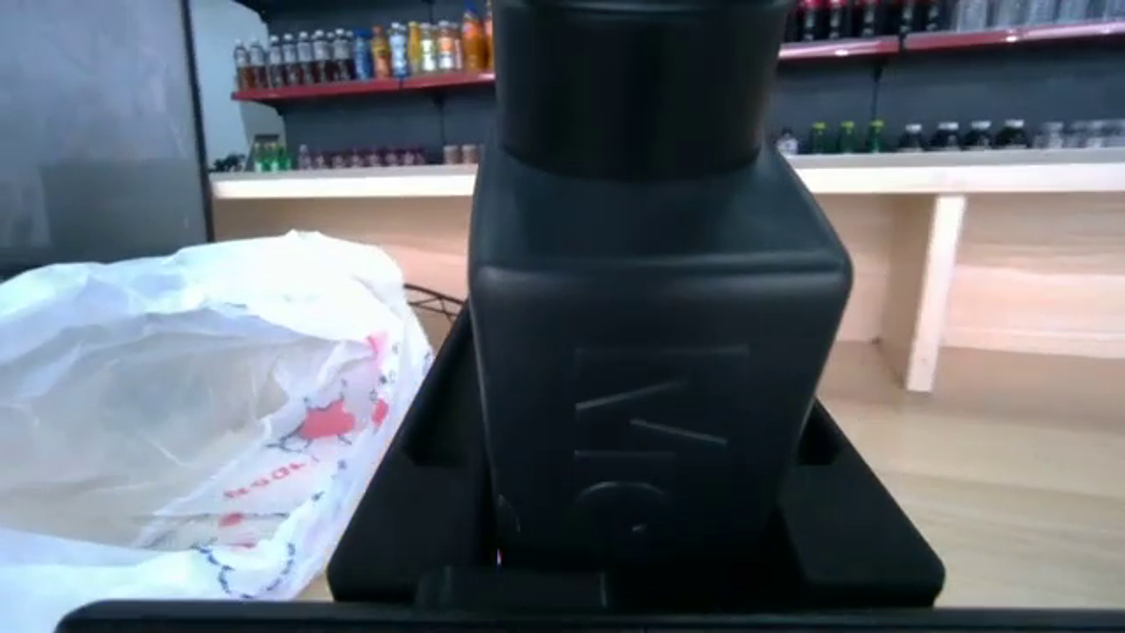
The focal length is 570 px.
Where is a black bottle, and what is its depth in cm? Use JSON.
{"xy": [661, 264], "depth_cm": 5.3}
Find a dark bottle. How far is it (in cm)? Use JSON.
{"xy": [907, 138], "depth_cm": 168.6}
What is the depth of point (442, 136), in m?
2.203
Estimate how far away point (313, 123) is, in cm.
227.3
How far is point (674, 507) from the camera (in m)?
0.070
